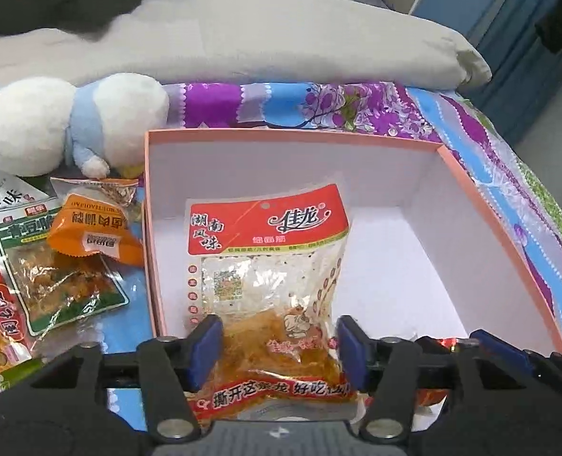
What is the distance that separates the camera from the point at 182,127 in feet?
1.469

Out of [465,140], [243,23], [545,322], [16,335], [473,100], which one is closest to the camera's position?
[16,335]

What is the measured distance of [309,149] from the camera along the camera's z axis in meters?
0.343

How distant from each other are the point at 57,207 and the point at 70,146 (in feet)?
0.212

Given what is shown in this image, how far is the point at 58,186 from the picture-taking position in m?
0.305

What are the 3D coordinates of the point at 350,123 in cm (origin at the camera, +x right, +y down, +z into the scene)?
(11.5, -17.5, 57.2)

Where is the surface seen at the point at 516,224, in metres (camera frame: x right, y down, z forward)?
(0.434, -0.010, 0.554)

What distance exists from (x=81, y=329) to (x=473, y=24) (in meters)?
1.798

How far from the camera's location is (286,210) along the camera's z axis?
16.9 cm

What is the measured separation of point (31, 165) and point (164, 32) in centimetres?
34.1

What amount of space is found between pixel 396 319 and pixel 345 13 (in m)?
0.725

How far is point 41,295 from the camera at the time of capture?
0.246 meters

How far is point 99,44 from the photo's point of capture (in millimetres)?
462

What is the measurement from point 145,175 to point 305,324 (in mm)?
163

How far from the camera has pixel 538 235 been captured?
55.6 centimetres

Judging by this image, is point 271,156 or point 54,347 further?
point 271,156

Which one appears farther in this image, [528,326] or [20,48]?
[20,48]

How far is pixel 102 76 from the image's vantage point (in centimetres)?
41.0

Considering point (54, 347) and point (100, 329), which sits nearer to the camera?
point (54, 347)

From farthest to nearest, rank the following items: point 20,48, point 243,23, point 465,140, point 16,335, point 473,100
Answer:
1. point 473,100
2. point 465,140
3. point 243,23
4. point 20,48
5. point 16,335

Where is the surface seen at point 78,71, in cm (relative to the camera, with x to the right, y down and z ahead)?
(-28.1, -22.0, 40.3)

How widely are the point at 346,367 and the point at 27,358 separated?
0.262 metres

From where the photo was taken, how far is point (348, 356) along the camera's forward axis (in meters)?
0.115
